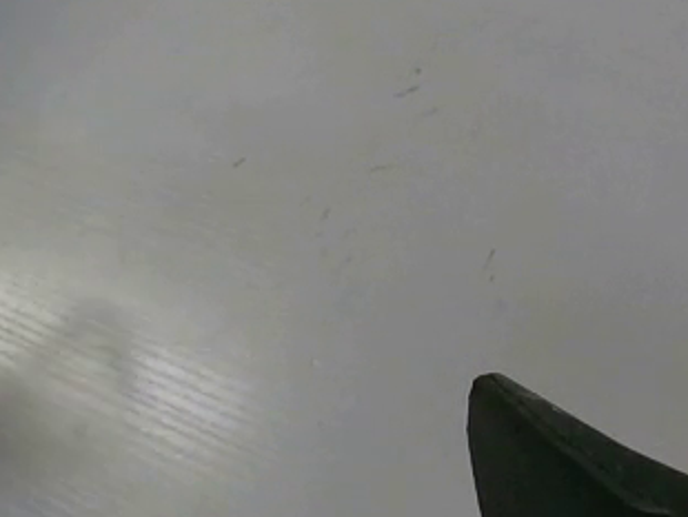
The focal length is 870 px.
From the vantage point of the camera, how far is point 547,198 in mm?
372

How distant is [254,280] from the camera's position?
0.368 m

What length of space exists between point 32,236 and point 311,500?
17.0cm

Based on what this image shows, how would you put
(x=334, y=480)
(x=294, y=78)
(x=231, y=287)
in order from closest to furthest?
(x=334, y=480) → (x=231, y=287) → (x=294, y=78)

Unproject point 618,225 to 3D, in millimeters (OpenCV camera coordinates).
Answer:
(110, -13, 367)

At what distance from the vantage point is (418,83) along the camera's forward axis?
0.393 m

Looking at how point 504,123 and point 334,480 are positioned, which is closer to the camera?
point 334,480

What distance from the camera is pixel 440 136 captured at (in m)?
0.384

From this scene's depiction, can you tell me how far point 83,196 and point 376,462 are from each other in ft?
0.573

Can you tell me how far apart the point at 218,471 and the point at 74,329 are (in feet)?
0.290

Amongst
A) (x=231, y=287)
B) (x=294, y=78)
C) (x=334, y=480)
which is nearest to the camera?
(x=334, y=480)

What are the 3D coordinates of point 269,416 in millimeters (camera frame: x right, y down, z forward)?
(-30, 64, 350)

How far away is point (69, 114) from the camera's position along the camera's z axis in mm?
399

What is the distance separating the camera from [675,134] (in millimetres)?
378

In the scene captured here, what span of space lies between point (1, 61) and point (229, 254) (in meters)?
0.156

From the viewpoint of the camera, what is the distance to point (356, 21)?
405mm

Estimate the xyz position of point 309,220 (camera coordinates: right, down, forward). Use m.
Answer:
(-0.015, -0.016, 0.375)

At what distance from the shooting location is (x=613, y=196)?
14.60 inches

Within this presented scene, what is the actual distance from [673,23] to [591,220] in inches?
3.90

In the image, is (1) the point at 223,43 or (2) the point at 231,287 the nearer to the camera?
(2) the point at 231,287

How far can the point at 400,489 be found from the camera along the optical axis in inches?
13.33

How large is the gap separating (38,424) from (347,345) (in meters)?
0.134

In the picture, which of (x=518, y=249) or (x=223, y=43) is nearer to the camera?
(x=518, y=249)
